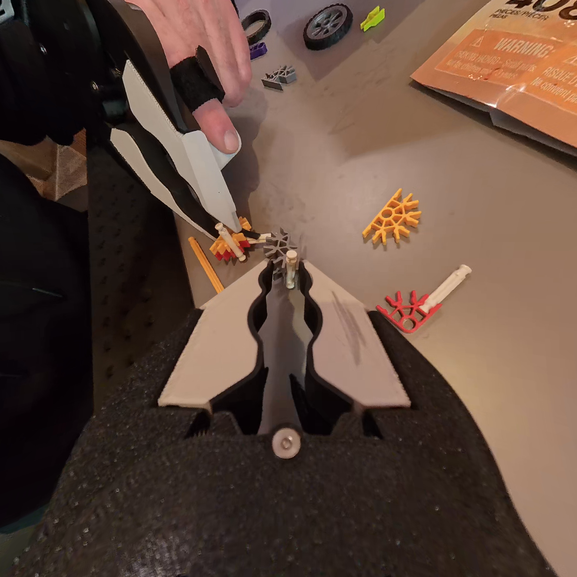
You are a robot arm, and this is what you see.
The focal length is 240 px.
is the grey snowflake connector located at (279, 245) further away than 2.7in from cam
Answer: Yes.
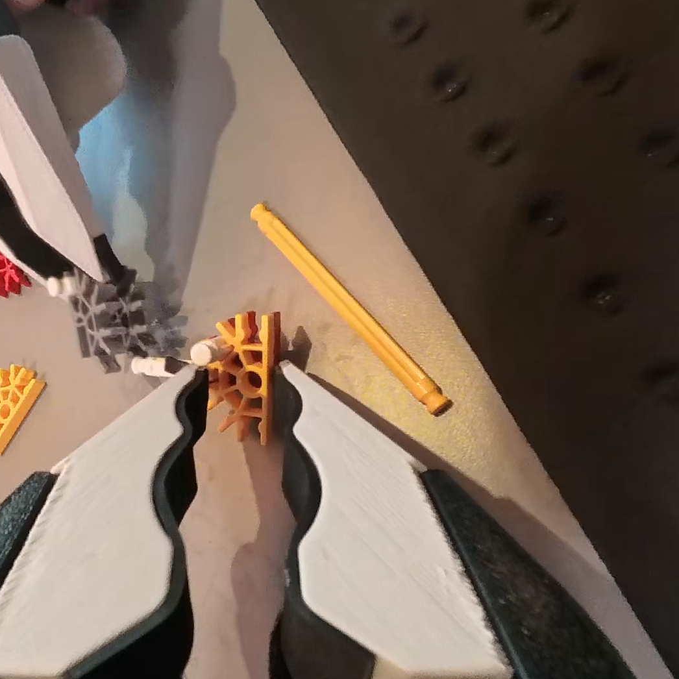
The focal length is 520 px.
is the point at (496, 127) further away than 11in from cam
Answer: No.
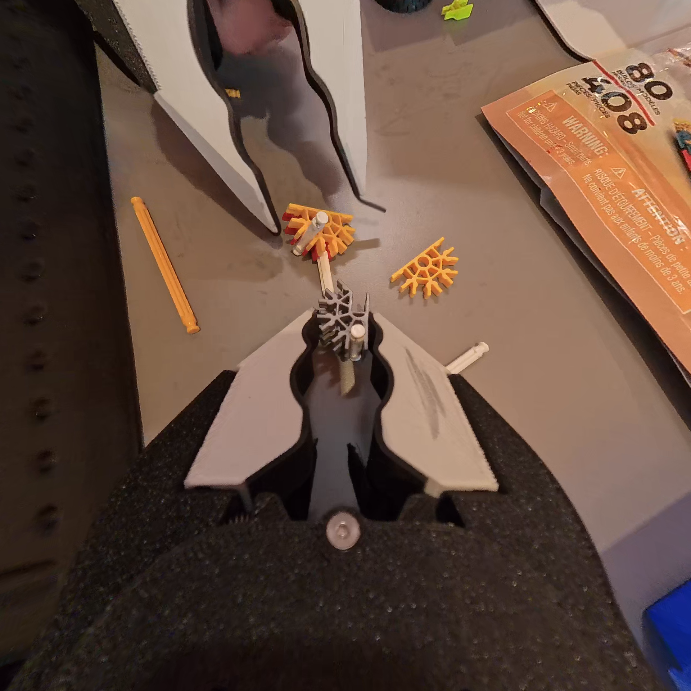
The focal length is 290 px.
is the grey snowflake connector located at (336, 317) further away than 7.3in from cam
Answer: No.
